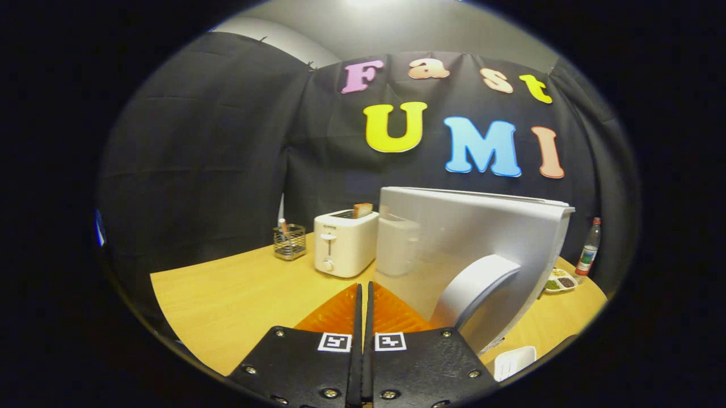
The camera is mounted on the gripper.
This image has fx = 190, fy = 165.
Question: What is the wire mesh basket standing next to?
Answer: The white toaster

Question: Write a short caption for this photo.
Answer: A robot gripper reaches over a wooden table beneath colorful letters spelling "Fast UMI".

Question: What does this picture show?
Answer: A fisheye view shows a black gripper with orange fingers over a light wood table holding a white toaster, a wire basket and a large pale silver-white object, with black curtains and colorful letters behind.

Question: For the log: distance between the toaster at <345, 243> and the table at <227, 300> in millimetres? Digits only.
Answer: 296

Question: How do the table at <227, 300> and the point at <460, 110> compare, which is closer to the camera?
Answer: table at <227, 300>

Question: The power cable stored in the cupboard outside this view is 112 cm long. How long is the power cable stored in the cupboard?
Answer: The power cable is 112 cm long.

